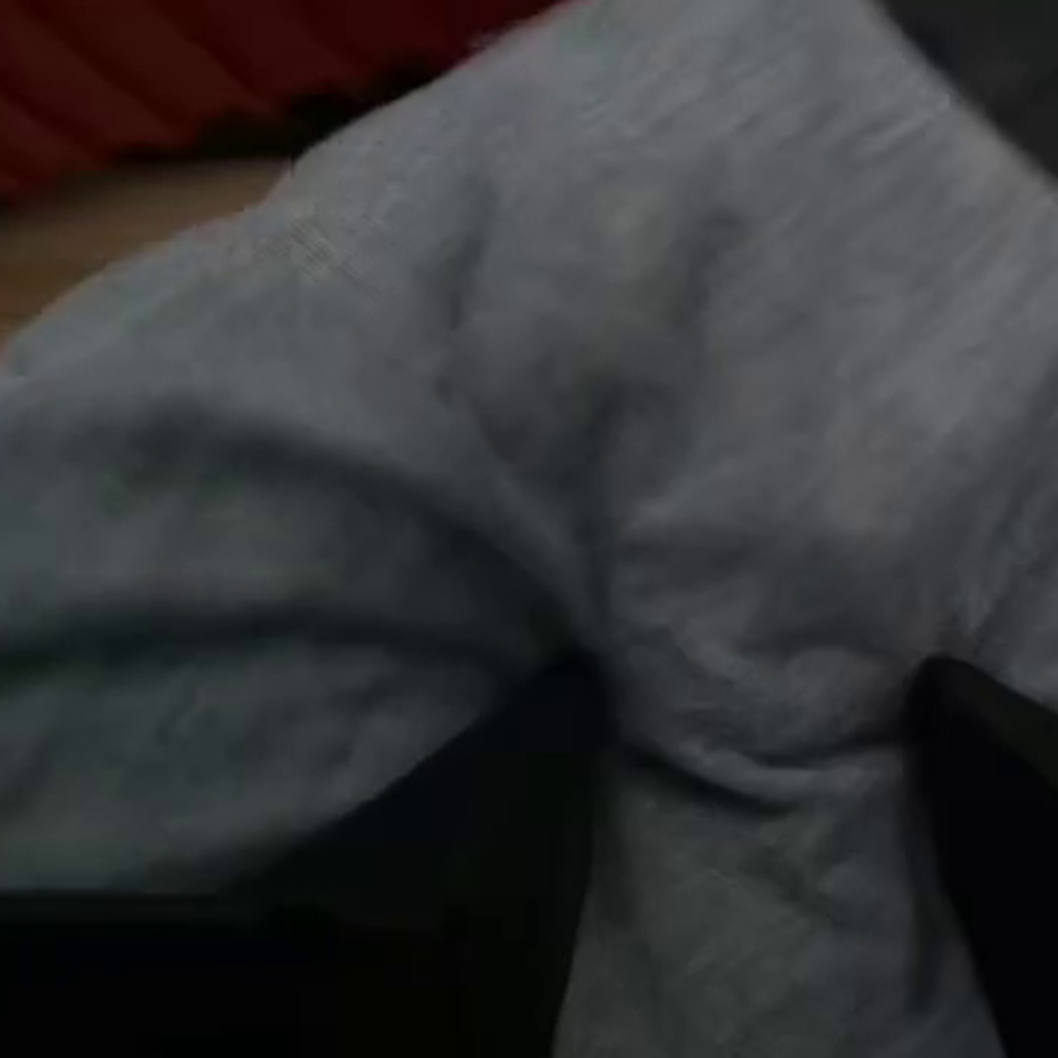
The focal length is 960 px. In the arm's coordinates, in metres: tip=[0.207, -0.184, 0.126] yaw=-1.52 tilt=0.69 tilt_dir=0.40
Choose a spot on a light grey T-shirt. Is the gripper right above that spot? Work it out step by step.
Light grey T-shirt: pixel (697, 442)
Spot straight below the gripper: (764, 695)
Error right in the image ≈ -0.006 m
Error up in the image ≈ 0.027 m
Image right, in the arm's axes = (cos(yaw), sin(yaw)) = (cos(-1.52), sin(-1.52)) = (0.051, -0.999)
Image up, in the arm's axes = (-sin(yaw), cos(yaw)) = (0.999, 0.051)
Move = error right × image right + error up × image up = -0.006 × (0.051, -0.999) + 0.027 × (0.999, 0.051) = (0.027, 0.007) m
New position = tip + move = (0.207, -0.184) + (0.027, 0.007) = (0.234, -0.177) m
Length of the move = √(0.027² + 0.007²) = 0.028 m
Lined up (within 0.02 m)? 0.028 ≥ 0.02, so no
